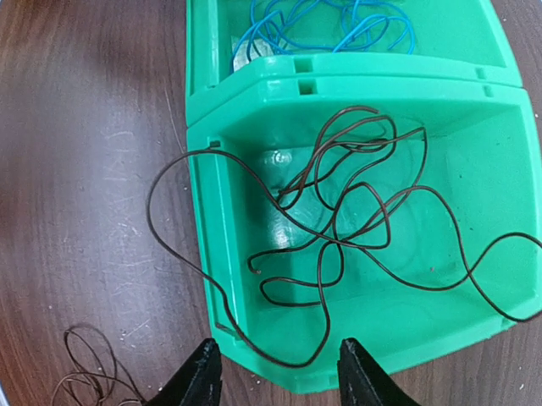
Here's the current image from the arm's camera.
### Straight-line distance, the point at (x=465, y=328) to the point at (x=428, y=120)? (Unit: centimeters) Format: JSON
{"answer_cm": 10.4}

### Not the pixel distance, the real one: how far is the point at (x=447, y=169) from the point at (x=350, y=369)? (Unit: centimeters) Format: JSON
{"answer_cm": 16.2}

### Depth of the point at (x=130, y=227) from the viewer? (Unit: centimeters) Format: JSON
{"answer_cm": 17.1}

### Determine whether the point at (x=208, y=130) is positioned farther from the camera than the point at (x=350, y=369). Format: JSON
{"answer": true}

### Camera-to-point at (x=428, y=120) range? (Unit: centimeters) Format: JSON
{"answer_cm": 13.1}

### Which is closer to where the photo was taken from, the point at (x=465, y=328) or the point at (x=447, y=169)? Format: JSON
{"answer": "point at (x=465, y=328)"}

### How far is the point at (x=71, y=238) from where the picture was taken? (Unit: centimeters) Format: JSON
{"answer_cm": 16.8}

